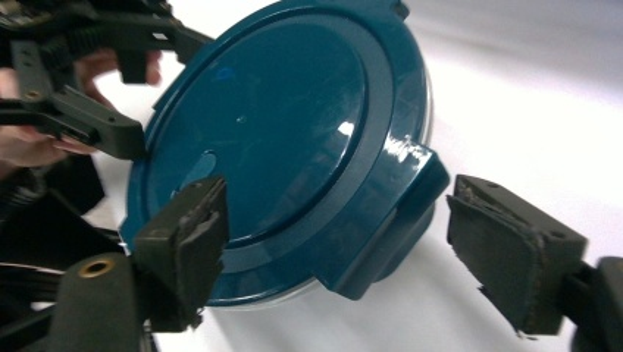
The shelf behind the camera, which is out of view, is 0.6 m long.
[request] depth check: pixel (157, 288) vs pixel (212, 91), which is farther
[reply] pixel (212, 91)
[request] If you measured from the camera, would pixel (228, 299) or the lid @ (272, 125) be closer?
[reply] pixel (228, 299)
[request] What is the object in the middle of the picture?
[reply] It is a round container with a dark blue plastic lid.
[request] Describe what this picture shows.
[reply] Black gripper fingers surround a round container with a shiny dark blue lid on a white surface, with part of a hand visible at the left.
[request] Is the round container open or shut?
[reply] Shut, with its lid on
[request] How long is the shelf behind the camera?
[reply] The shelf behind the camera is 0.6 m long.
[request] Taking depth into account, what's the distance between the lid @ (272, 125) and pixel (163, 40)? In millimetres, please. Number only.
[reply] 136
